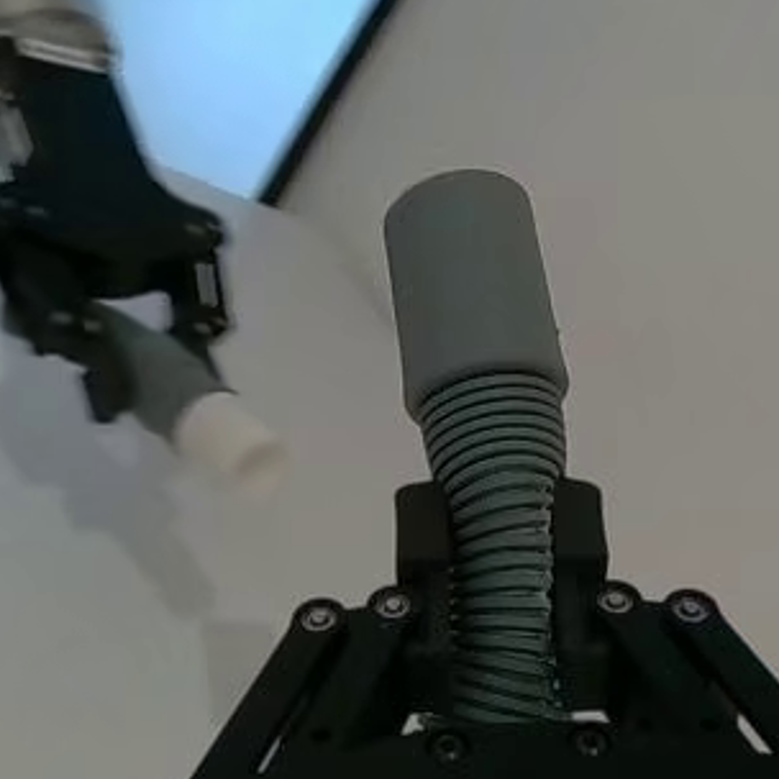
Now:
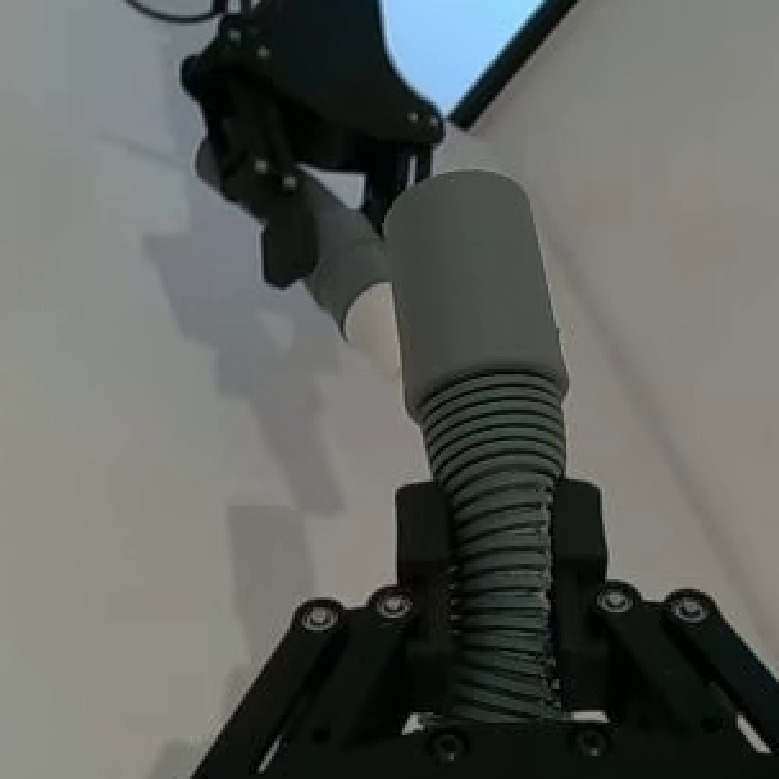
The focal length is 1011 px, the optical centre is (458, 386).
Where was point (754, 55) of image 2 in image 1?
[522, 109]
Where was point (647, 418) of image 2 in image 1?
hidden
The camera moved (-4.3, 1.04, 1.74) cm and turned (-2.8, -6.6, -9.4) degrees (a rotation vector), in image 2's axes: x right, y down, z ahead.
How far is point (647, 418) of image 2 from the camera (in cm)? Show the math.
Same point in image 1: hidden, so can't triangulate
Estimated depth ≈ 69.7 cm
